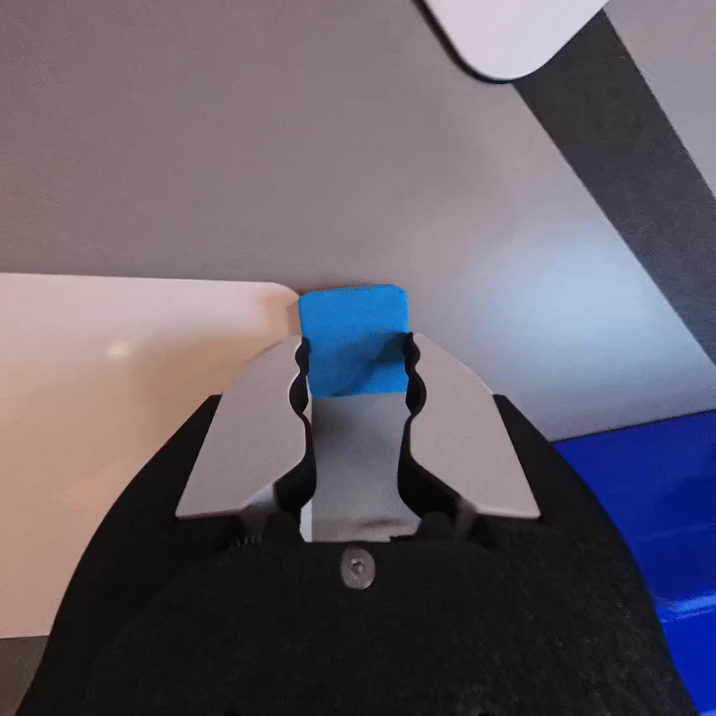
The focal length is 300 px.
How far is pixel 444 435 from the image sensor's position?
0.079 m

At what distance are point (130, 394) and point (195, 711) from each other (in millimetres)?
165

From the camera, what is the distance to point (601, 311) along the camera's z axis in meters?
0.173

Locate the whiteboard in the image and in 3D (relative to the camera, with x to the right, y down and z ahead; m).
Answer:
[116, 407], at (-0.132, 0.027, 0.164)

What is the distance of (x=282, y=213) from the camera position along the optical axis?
0.481ft

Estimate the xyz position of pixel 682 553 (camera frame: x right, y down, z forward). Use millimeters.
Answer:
(115, 70, 107)

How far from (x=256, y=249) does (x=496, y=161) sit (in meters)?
0.127

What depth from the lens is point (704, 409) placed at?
0.642ft

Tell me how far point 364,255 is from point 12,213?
0.534 ft

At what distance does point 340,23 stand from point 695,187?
0.642 ft

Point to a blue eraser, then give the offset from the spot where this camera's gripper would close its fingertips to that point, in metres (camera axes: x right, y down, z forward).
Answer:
(354, 341), offset (-0.001, 0.001, -0.008)

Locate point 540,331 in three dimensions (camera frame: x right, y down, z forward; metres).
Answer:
(0.105, -0.015, 0.173)

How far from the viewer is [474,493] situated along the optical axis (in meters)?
0.065

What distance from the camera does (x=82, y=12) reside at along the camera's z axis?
0.398 feet

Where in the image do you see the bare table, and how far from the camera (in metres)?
[271,155], 0.140 metres

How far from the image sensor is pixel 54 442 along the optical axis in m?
0.166

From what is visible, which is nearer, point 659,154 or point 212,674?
point 212,674

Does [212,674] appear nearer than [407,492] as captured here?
Yes

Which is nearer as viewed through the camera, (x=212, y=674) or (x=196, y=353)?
(x=212, y=674)

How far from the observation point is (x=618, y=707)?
0.037 metres
